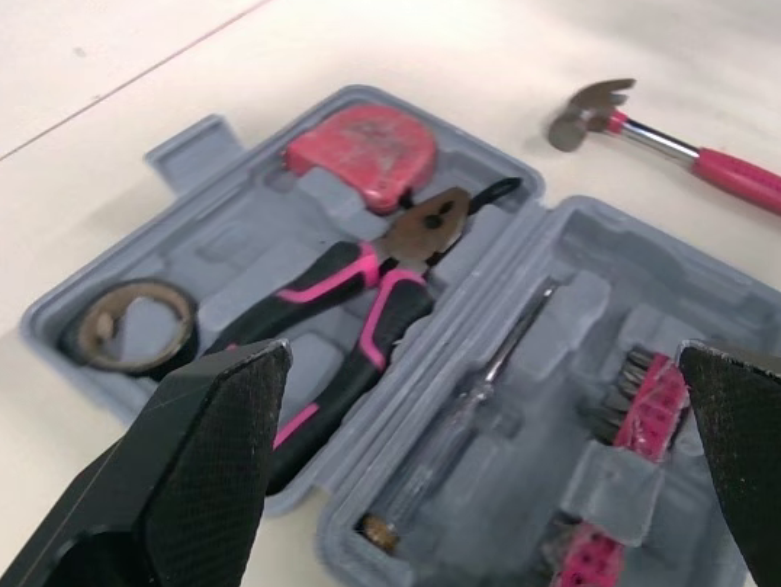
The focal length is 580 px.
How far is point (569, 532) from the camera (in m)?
0.189
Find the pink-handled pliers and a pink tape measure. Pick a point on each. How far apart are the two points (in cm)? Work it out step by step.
Pink-handled pliers: pixel (356, 288), depth ≈ 23.4 cm
Pink tape measure: pixel (362, 141), depth ≈ 27.4 cm
Gap across the image ≈ 7.2 cm
Depth gap = 27.4 - 23.4 = 4.0 cm
Total distance = sqrt(gap across the image^2 + depth gap^2) = sqrt(7.2^2 + 4.0^2) = 8.2 cm
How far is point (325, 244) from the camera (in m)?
0.248
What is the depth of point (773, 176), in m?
0.325
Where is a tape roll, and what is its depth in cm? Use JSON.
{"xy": [132, 321], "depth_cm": 21.2}
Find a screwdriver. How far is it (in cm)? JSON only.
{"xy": [469, 401], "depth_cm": 21.3}
